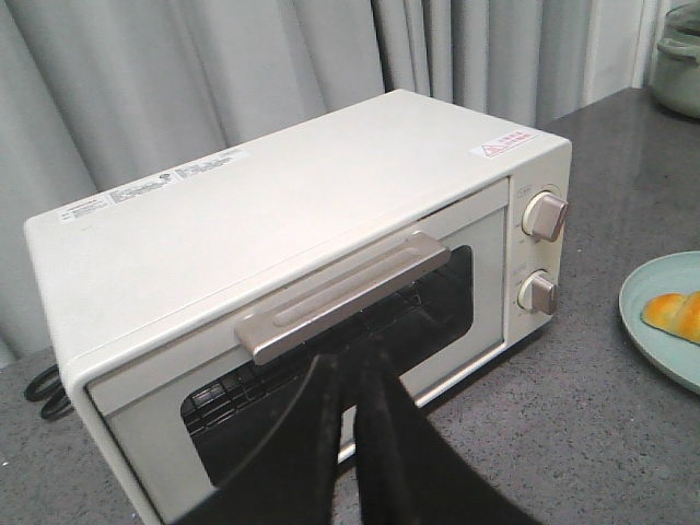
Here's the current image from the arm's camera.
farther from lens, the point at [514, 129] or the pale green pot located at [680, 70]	the pale green pot located at [680, 70]
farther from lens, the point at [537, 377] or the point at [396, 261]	the point at [537, 377]
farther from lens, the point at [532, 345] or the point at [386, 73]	the point at [386, 73]
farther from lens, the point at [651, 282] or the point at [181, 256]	the point at [651, 282]
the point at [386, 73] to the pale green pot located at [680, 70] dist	453 mm
